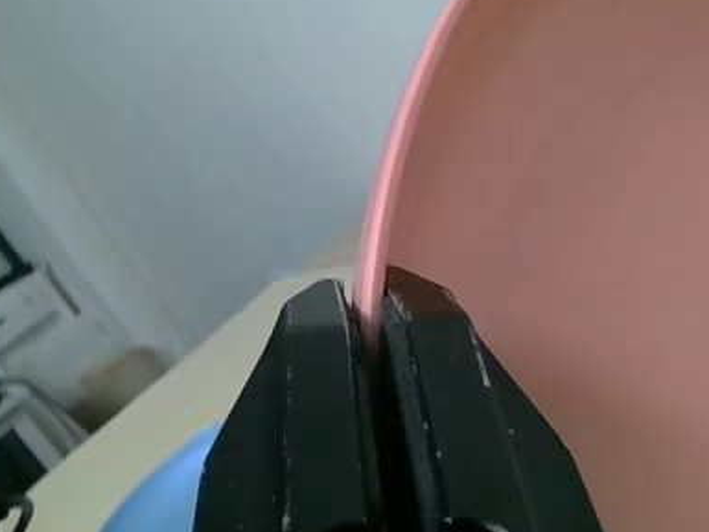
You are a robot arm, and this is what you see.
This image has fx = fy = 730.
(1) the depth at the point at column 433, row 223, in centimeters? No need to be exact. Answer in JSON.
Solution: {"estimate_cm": 11}
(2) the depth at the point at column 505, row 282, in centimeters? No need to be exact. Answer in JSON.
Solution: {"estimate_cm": 12}
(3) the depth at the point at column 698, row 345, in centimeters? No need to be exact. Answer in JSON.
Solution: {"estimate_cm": 14}
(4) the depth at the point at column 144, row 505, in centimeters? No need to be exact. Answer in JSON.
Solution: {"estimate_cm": 55}
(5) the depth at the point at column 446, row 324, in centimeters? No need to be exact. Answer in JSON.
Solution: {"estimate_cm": 8}
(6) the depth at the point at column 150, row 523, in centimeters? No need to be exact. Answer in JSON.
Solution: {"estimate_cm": 54}
